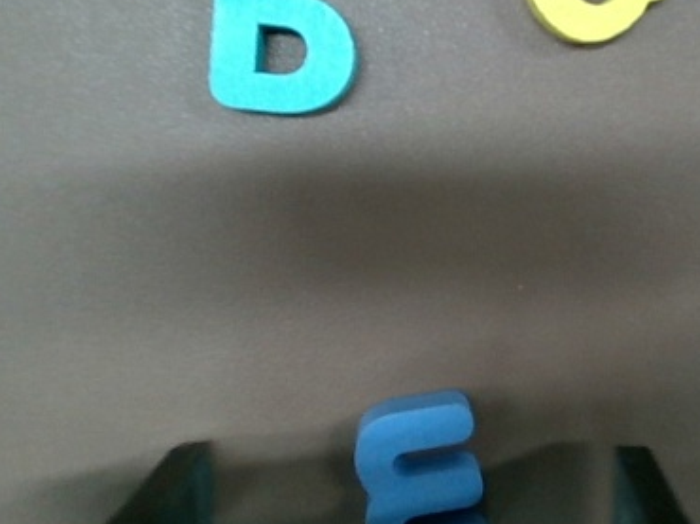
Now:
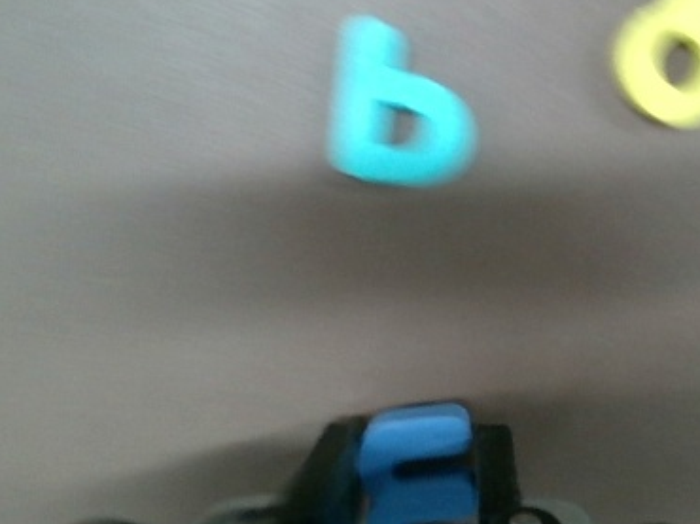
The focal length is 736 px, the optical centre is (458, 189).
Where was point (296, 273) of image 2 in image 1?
[176, 216]
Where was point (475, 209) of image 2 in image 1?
[372, 141]
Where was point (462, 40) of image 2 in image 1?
out of view
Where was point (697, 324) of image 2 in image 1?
[621, 263]
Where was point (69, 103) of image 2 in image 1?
out of view
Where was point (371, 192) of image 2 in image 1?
[256, 124]
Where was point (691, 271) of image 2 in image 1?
[613, 205]
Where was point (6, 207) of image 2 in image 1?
out of view
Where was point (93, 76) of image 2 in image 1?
out of view
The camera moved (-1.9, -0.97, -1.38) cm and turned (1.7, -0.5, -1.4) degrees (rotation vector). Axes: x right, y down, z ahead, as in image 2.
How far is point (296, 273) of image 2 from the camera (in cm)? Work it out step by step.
Match in image 1: (176, 216)
Lens distortion: small
With the camera's turn undone = (176, 216) rotated by (-1.7, 0.5, 1.4) degrees = (182, 231)
Shift in x = 182 − 296 = -114 px
Pixels from centre = 182 − 458 = -276 px
Depth = (focal length × move right − pixels from centre × move ahead) / shift = (736 × (-1.9) − (-276) × (-1.38)) / (-114) = (-1398.4 − 380.88) / (-114) = -1779.28 / (-114) = 15.6 cm
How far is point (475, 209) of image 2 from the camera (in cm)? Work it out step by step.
Match in image 1: (372, 141)
Lens distortion: small
With the camera's turn undone = (372, 141) rotated by (-1.7, 0.5, 1.4) degrees = (380, 161)
Shift in x = 380 − 475 = -95 px
Pixels from centre = 380 − 458 = -78 px
Depth = (focal length × move right − pixels from centre × move ahead) / shift = (736 × (-1.9) − (-78) × (-1.38)) / (-95) = (-1398.4 − 107.64) / (-95) = -1506.04 / (-95) = 15.9 cm
